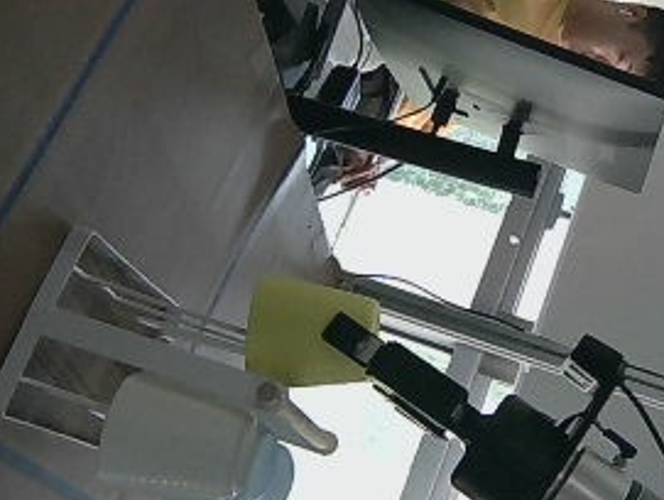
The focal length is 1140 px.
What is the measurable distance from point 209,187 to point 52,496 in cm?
27.5

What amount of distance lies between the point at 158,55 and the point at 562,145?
0.610 meters

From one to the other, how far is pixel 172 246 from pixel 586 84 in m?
0.398

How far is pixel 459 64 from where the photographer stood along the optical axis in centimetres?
112.9

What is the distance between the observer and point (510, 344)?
1.430 meters

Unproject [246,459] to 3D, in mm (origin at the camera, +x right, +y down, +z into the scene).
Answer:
(-53, 133, 747)

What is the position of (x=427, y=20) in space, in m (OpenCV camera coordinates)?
(0.088, -0.213, 1.052)

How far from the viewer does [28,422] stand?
0.794 meters

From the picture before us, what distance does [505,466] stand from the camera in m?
0.678

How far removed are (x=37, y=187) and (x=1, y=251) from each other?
4.5 centimetres

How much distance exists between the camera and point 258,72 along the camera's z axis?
3.292 ft

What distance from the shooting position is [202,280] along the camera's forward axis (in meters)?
1.045

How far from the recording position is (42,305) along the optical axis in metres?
0.767

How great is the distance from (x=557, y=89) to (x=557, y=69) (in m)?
0.058

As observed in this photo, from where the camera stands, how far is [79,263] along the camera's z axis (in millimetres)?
806

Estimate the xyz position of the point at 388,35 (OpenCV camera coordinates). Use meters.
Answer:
(0.057, -0.217, 1.151)

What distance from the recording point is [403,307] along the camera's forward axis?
4.813 ft
